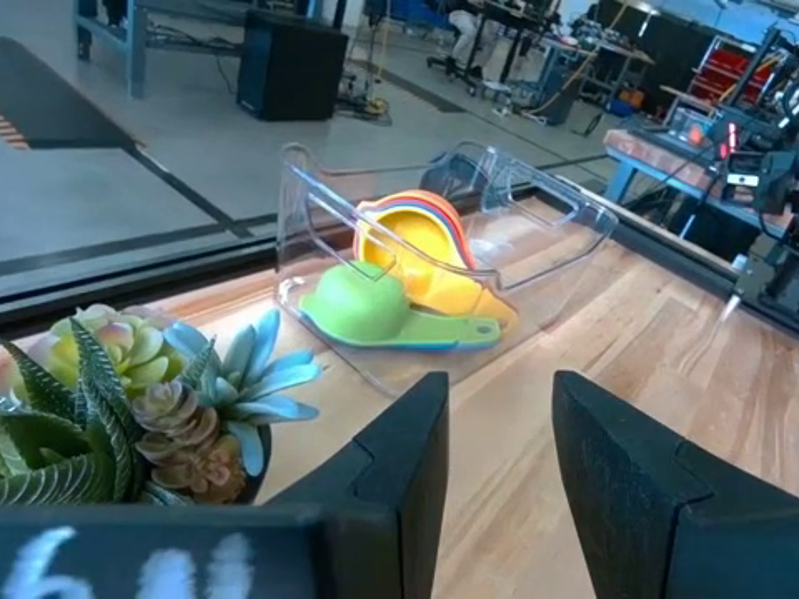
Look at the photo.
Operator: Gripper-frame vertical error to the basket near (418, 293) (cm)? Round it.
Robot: down: 7 centimeters
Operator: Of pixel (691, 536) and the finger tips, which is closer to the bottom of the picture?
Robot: pixel (691, 536)
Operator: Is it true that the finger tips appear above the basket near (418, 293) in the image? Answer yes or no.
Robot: no
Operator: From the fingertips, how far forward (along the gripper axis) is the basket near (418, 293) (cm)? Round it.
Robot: about 26 centimeters
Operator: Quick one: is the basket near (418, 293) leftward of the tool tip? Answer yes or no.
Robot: yes
